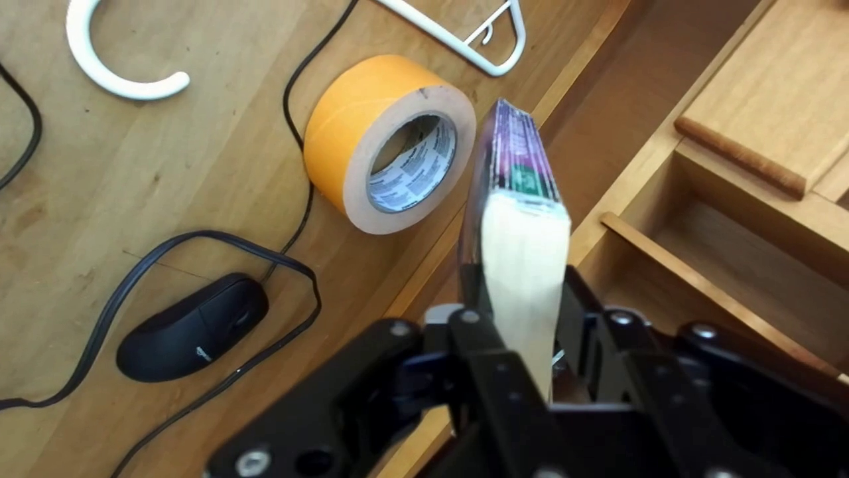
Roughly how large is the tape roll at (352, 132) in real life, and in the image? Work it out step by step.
True size: about 10.8 cm
Opposite edges: (340, 211), (432, 73)
Size in pixels = sqrt((432 - 340)^2 + (211 - 73)^2) = 166 px
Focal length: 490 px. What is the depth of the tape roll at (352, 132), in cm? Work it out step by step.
Depth = focal length * true size / size in pixels = 490 * 10.8 / 166 = 31.9 cm
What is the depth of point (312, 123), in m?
0.316
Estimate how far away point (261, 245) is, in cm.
36.1
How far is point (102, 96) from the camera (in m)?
0.233
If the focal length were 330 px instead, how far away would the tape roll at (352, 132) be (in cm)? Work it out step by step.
Depth = focal length * true size / size in pixels = 330 * 10.8 / 166 = 21.5 cm
